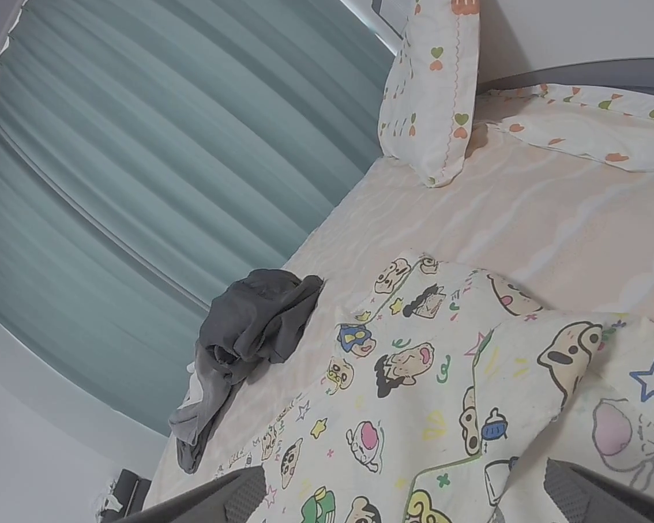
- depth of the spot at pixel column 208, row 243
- around 1.67 m
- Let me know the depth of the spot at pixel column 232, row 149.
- around 1.47 m
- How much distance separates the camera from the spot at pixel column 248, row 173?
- around 1.51 m
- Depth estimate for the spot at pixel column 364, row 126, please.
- around 1.44 m
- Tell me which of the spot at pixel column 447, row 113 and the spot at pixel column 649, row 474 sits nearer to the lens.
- the spot at pixel column 649, row 474
